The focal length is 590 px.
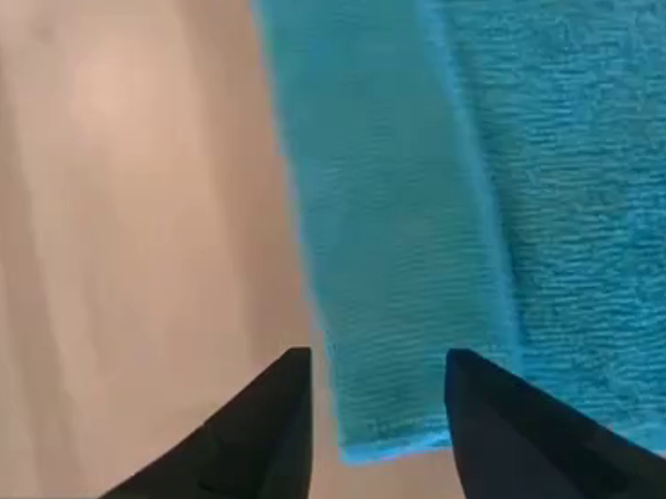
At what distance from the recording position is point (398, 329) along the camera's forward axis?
0.138m

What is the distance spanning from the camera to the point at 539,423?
7.4cm

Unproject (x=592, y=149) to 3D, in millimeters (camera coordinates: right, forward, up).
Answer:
(55, 125, 21)

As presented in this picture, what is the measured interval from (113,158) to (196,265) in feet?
0.170

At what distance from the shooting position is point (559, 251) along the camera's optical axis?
127 mm

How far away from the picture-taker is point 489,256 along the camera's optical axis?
0.132m

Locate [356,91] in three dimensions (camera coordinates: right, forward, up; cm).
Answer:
(0.6, 14.7, 3.9)

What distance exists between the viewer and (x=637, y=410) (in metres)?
0.120

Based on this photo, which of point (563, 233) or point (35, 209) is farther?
point (35, 209)

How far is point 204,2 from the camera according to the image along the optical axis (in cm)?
18.1

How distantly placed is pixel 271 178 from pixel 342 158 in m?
0.031

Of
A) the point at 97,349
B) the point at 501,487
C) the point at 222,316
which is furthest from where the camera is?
the point at 97,349

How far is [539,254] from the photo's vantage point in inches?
5.09

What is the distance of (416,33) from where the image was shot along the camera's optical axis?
0.468 ft

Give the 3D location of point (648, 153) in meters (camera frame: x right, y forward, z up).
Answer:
(0.064, 0.120, 0.020)

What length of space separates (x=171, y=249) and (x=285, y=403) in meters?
0.124

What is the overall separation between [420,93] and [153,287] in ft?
0.359

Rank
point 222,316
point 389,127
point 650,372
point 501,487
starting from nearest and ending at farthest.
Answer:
1. point 501,487
2. point 650,372
3. point 389,127
4. point 222,316

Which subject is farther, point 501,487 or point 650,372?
point 650,372

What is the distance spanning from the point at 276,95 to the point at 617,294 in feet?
0.315

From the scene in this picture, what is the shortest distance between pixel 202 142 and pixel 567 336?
0.119 metres

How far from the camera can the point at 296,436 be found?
2.99 inches

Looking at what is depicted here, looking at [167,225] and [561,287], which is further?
[167,225]
